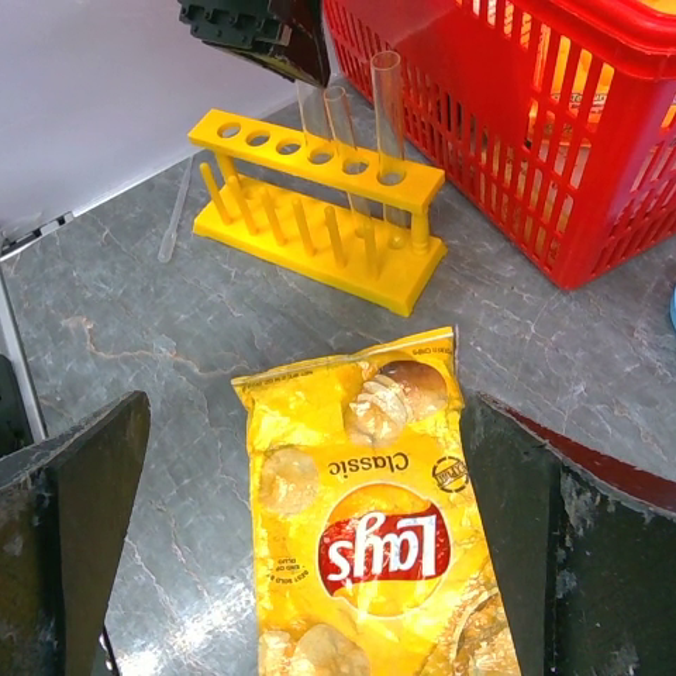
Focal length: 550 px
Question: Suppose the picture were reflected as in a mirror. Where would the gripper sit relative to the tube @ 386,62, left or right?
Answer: Right

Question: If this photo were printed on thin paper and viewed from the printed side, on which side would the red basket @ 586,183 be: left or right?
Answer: Right

